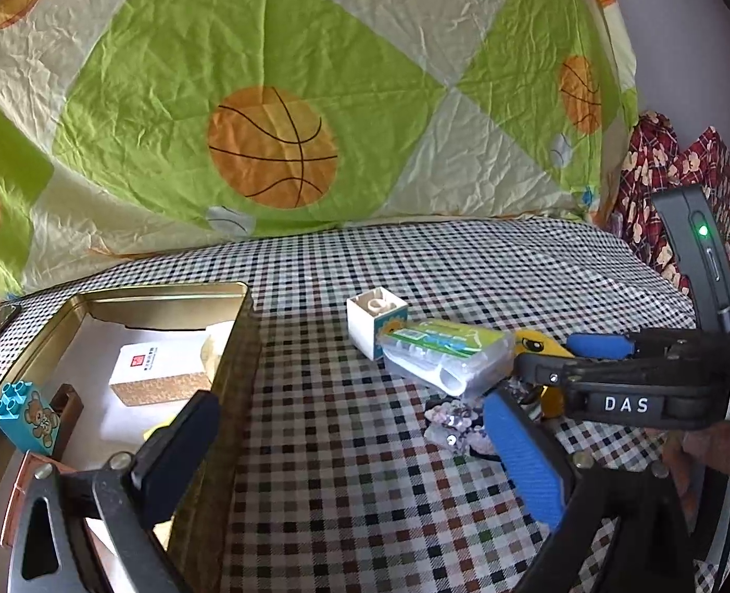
What's the range from the camera to the gold tin at 236,363? Report lengths in cm. Just the number. Answer: 17.6
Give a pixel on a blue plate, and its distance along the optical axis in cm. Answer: Blue plate not visible.
camera distance: the point at 398,573 less than the point at 213,351? Answer: Yes.
